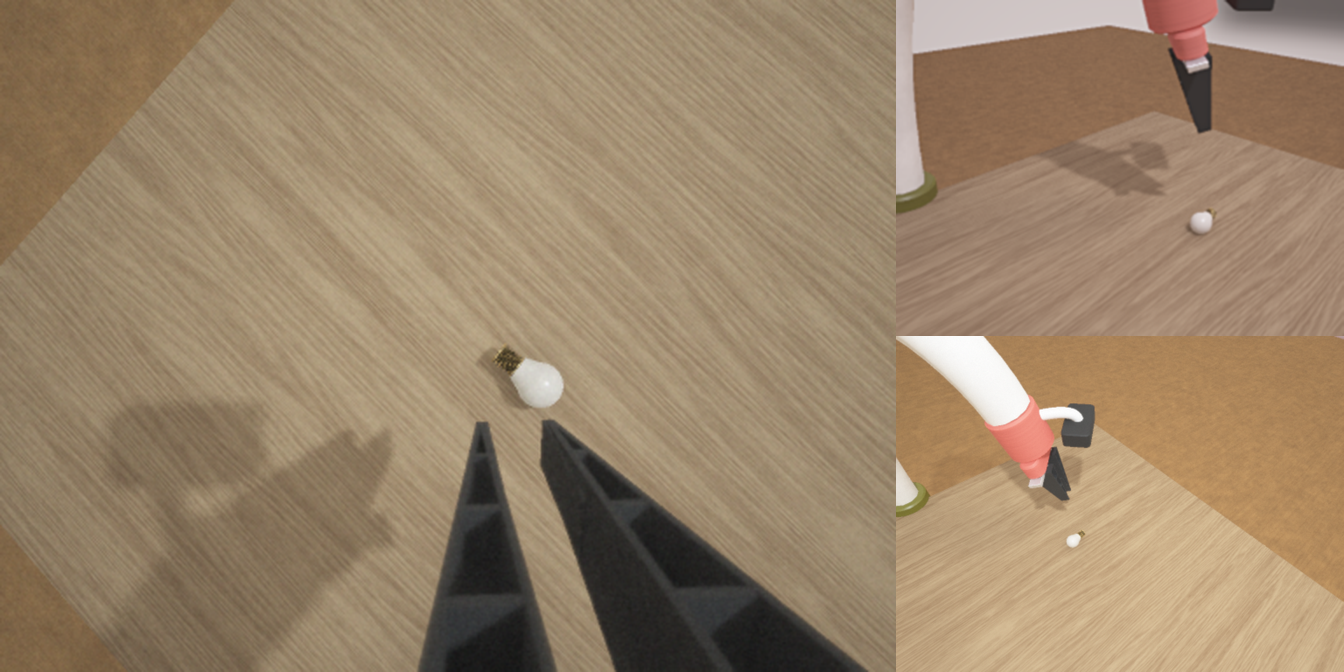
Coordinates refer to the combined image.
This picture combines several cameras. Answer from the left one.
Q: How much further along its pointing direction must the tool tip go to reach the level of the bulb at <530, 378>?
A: Approx. 10.1 centimeters.
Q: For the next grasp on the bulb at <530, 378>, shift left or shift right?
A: Right.
